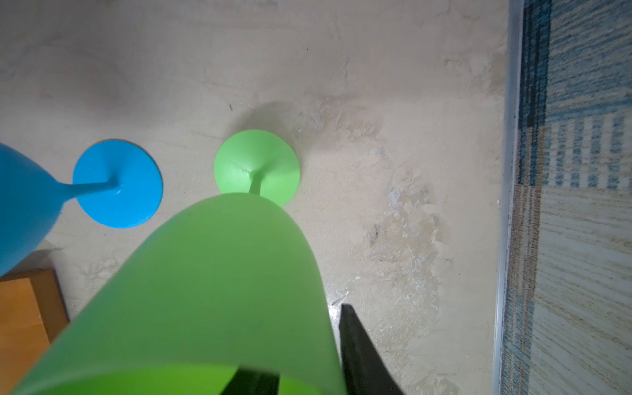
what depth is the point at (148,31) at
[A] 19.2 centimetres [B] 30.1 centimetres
[A] 19.2 centimetres
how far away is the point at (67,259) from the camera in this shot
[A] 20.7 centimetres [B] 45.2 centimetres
[A] 20.7 centimetres
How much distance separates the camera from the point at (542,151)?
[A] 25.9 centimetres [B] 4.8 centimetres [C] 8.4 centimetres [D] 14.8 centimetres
[A] 25.9 centimetres
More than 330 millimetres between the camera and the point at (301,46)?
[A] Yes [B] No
[B] No
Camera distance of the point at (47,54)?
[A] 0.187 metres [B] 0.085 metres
[A] 0.187 metres
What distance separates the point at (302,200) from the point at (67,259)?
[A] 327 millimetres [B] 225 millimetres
[B] 225 millimetres
